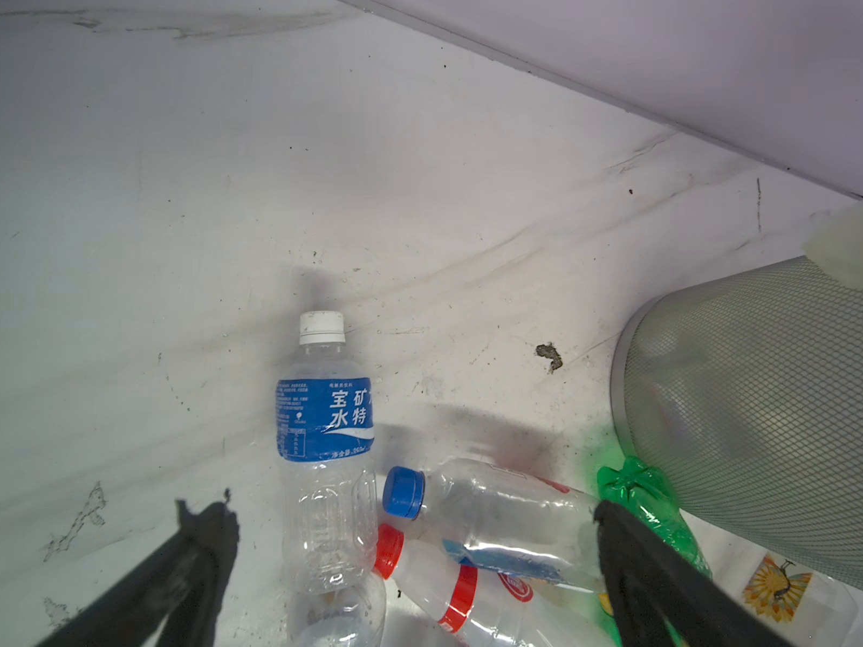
How much more must the gripper move forward for its fingers to be level with the bottle at [326, 425]?
Answer:
109 millimetres
distance left right from fingers to the bottle at [326, 425]?
Answer:
left by 58 millimetres
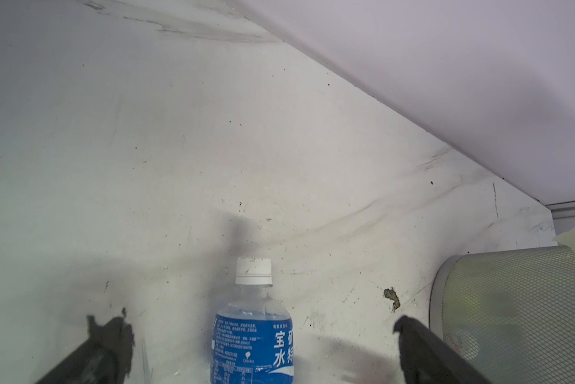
How much more must the gripper move forward for its fingers to be level with the bottle at [253, 345]?
Answer:
57 millimetres
distance left right from fingers to the bottle at [253, 345]?
Answer:
left by 10 millimetres
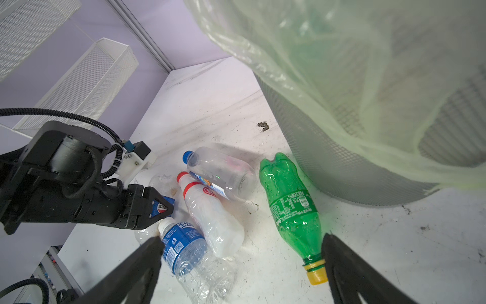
How much more must the gripper move forward for its fingers to be level with the bottle at [292, 208]?
Answer:
103 millimetres
distance left right from fingers to the bottle at [292, 208]?
Answer:
right by 67 millimetres
